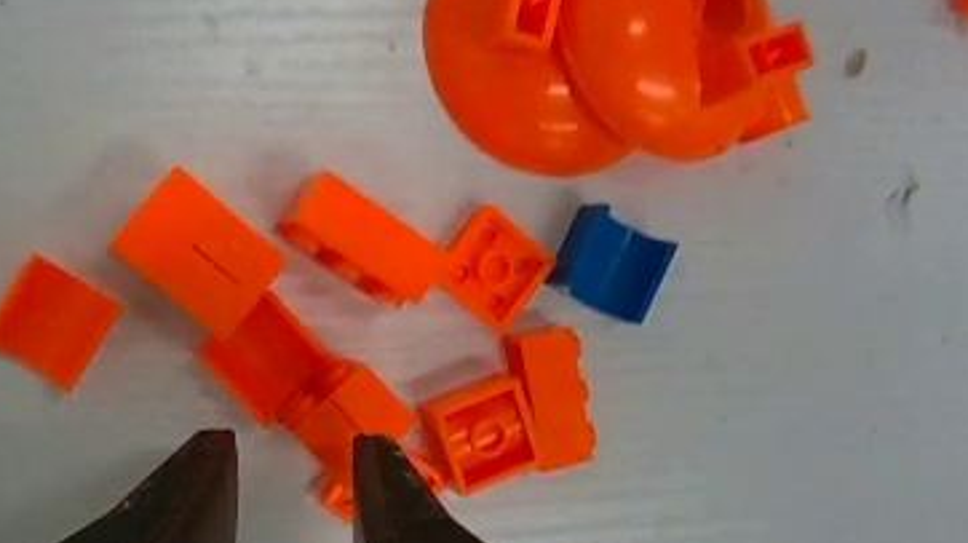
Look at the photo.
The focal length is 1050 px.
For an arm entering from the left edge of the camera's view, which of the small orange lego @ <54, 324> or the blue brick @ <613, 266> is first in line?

the small orange lego

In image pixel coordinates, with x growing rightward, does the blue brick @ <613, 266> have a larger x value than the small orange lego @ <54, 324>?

yes

